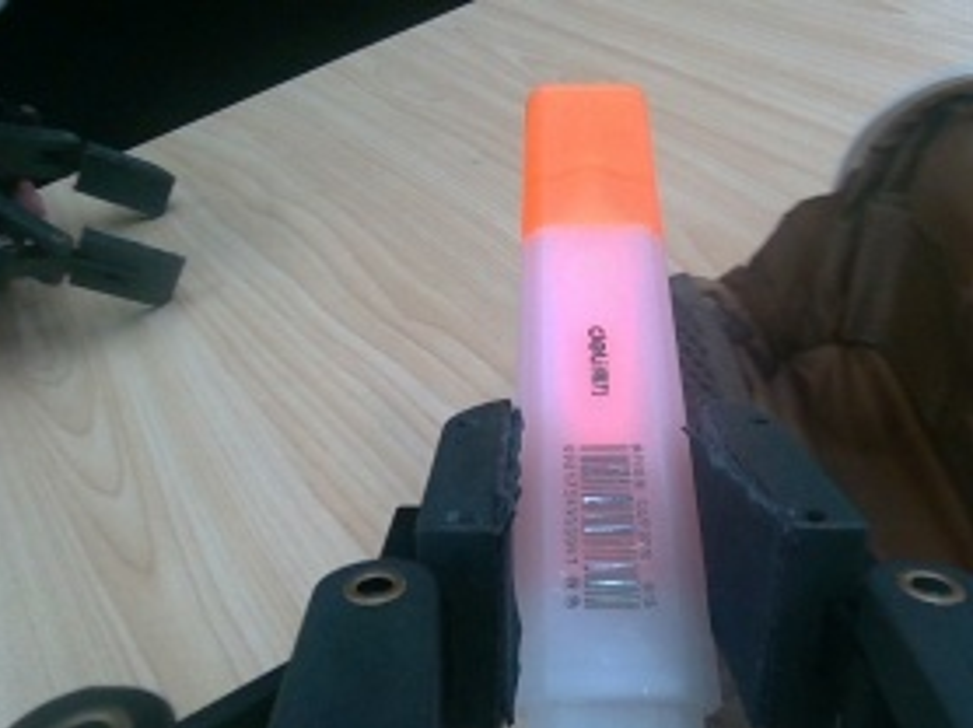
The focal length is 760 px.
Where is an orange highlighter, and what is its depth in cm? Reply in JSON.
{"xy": [617, 691], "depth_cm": 8.0}
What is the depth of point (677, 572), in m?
0.086
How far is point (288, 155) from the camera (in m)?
0.410
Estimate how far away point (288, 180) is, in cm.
39.1
